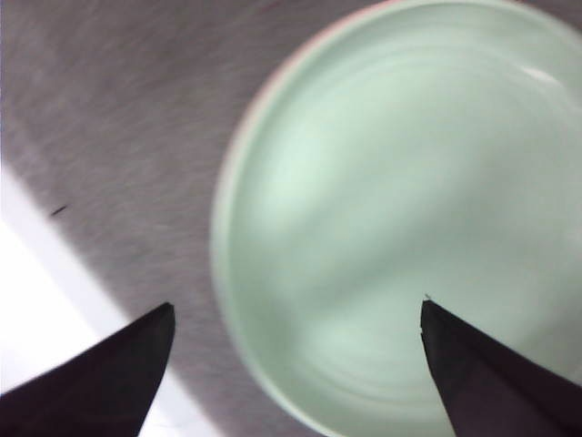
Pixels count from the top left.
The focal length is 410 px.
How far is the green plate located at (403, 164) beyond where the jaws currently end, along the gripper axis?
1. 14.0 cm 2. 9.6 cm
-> 2.
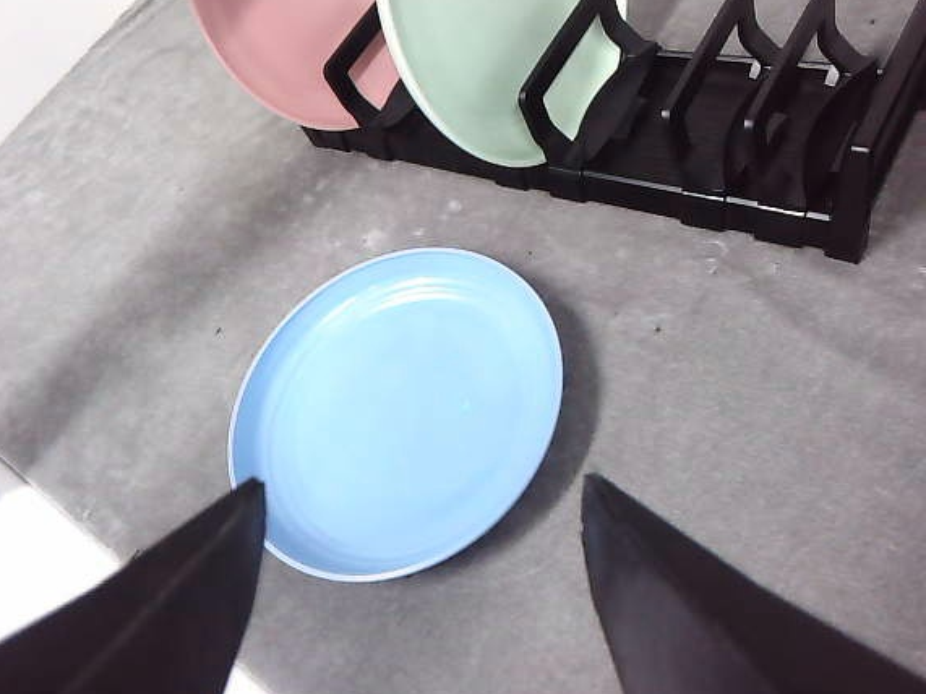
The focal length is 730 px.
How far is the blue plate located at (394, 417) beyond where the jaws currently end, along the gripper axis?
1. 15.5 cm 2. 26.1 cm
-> 2.
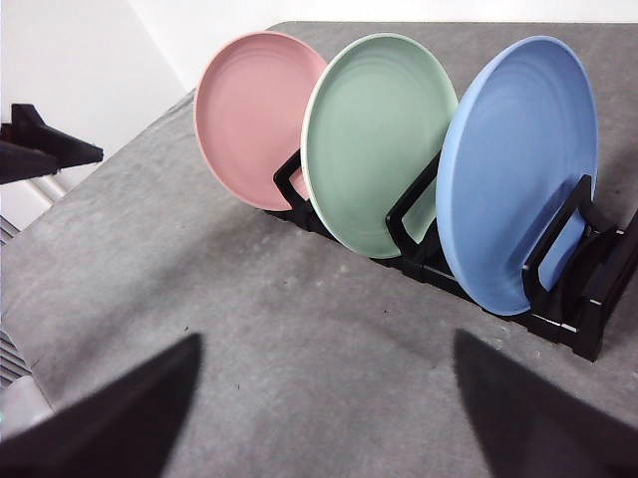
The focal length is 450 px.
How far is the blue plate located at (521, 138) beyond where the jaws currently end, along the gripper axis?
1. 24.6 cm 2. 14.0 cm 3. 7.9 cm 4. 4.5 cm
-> 1.
